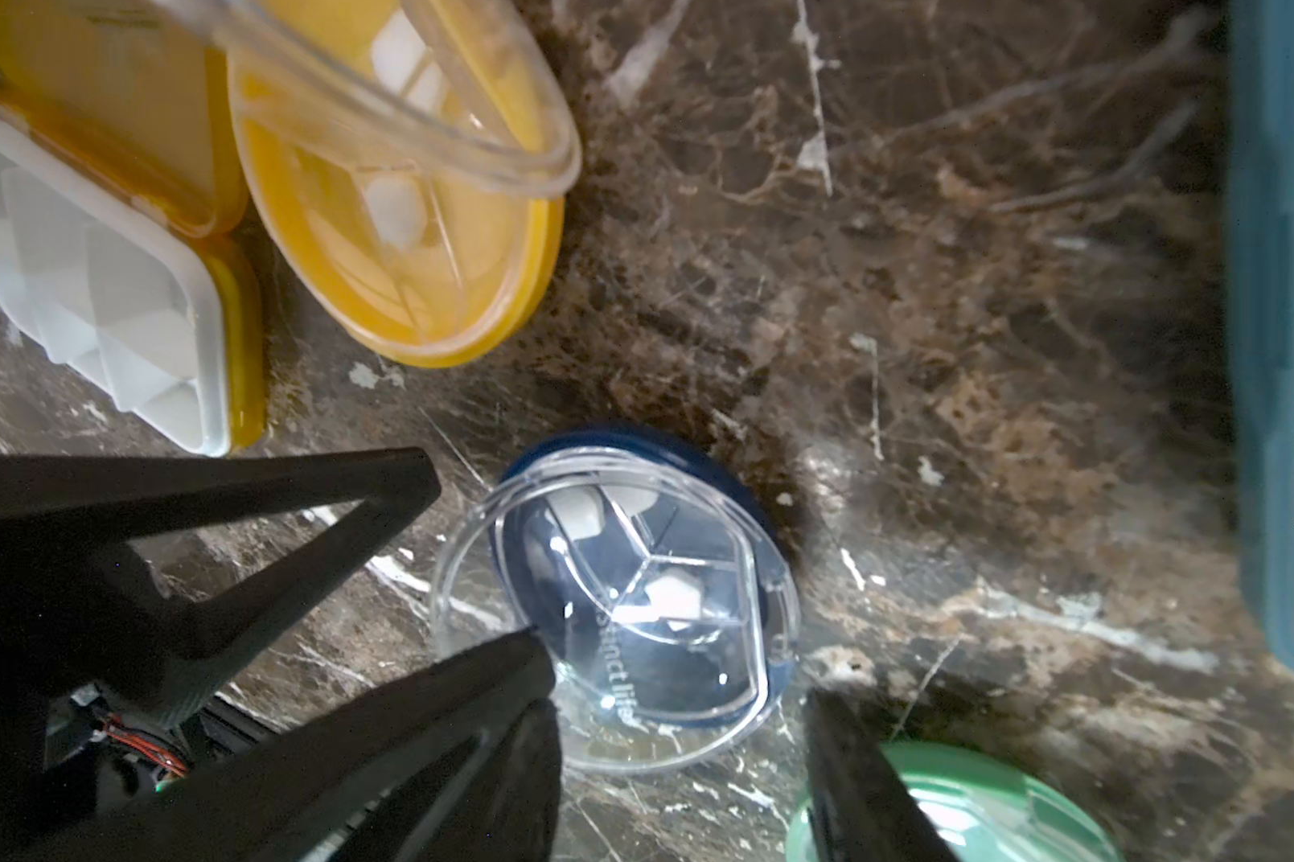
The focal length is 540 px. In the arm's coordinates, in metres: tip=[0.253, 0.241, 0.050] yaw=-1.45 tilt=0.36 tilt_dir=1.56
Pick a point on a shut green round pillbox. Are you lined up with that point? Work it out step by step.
Shut green round pillbox: pixel (1000, 824)
Going straight down, the gripper lands at: (733, 608)
Error right in the image ≈ 0.059 m
Error up in the image ≈ -0.028 m
Image right, in the arm's axes = (cos(yaw), sin(yaw)) = (cos(-1.45), sin(-1.45)) = (0.121, -0.993)
Image up, in the arm's axes = (-sin(yaw), cos(yaw)) = (0.993, 0.121)
Move = error right × image right + error up × image up = 0.059 × (0.121, -0.993) + (-0.028) × (0.993, 0.121) = (-0.021, -0.062) m
Goal = tip + move = (0.253, 0.241) + (-0.021, -0.062) = (0.232, 0.179) m
Distance to move = √((-0.021)² + (-0.062)²) = 0.065 m
Lined up (within 0.02 m)? 0.065 ≥ 0.02, so no
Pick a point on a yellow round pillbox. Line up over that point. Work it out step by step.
Yellow round pillbox: pixel (406, 189)
Going straight down, the gripper lands at: (733, 608)
Error right in the image ≈ -0.075 m
Error up in the image ≈ 0.080 m
Image right, in the arm's axes = (cos(yaw), sin(yaw)) = (cos(-1.45), sin(-1.45)) = (0.121, -0.993)
Image up, in the arm's axes = (-sin(yaw), cos(yaw)) = (0.993, 0.121)
Move = error right × image right + error up × image up = -0.075 × (0.121, -0.993) + 0.080 × (0.993, 0.121) = (0.070, 0.084) m
Goal = tip + move = (0.253, 0.241) + (0.070, 0.084) = (0.323, 0.325) m
Distance to move = √(0.070² + 0.084²) = 0.109 m
Lined up before the move (within 0.02 m)? 0.109 ≥ 0.02, so no
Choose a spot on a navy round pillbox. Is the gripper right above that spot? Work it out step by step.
Navy round pillbox: pixel (647, 582)
Going straight down, the gripper lands at: (733, 608)
Error right in the image ≈ -0.022 m
Error up in the image ≈ -0.001 m
Image right, in the arm's axes = (cos(yaw), sin(yaw)) = (cos(-1.45), sin(-1.45)) = (0.121, -0.993)
Image up, in the arm's axes = (-sin(yaw), cos(yaw)) = (0.993, 0.121)
Move = error right × image right + error up × image up = -0.022 × (0.121, -0.993) + (-0.001) × (0.993, 0.121) = (-0.004, 0.022) m
Goal = tip + move = (0.253, 0.241) + (-0.004, 0.022) = (0.249, 0.263) m
Distance to move = √((-0.004)² + 0.022²) = 0.022 m
Lined up (within 0.02 m)? 0.022 ≥ 0.02, so no
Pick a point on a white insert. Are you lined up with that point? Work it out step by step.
White insert: pixel (105, 271)
Going straight down, the gripper lands at: (733, 608)
Error right in the image ≈ -0.174 m
Error up in the image ≈ 0.059 m
Image right, in the arm's axes = (cos(yaw), sin(yaw)) = (cos(-1.45), sin(-1.45)) = (0.121, -0.993)
Image up, in the arm's axes = (-sin(yaw), cos(yaw)) = (0.993, 0.121)
Move = error right × image right + error up × image up = -0.174 × (0.121, -0.993) + 0.059 × (0.993, 0.121) = (0.038, 0.180) m
Goal = tip + move = (0.253, 0.241) + (0.038, 0.180) = (0.291, 0.421) m
Distance to move = √(0.038² + 0.180²) = 0.184 m
Lined up (within 0.02 m)? 0.184 ≥ 0.02, so no
